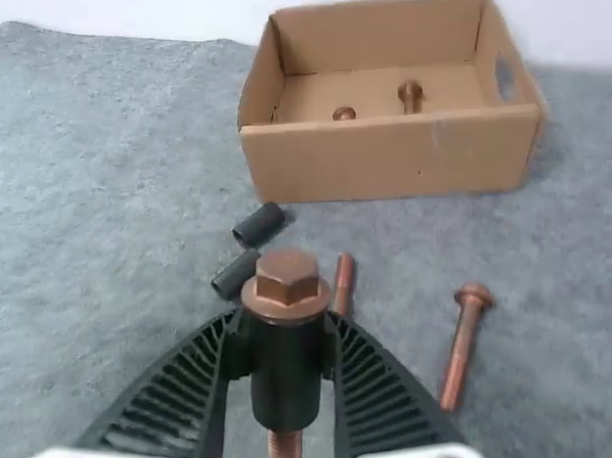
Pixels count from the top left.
Need depth of the spot at [324, 238] from the camera. (Unit: cm) Roughly is fine. 32
Give me the range from the camera to the spot at [351, 290]. (Unit: cm) Roughly is fine. 29
Compute the depth of the spot at [142, 98] in camera coordinates. (Unit: cm) Roughly is fine. 48
Please give distance of the spot at [324, 238] from the spot at [490, 273]. (Unit: cm) Roughly is fine. 11
What's the depth to the spot at [216, 240] in cm? Roughly is fine. 33
Depth to the spot at [586, 276], please. (Unit: cm) Roughly is fine. 27
From the camera, how far is the spot at [478, 235] in cm? Roughly is fine. 30
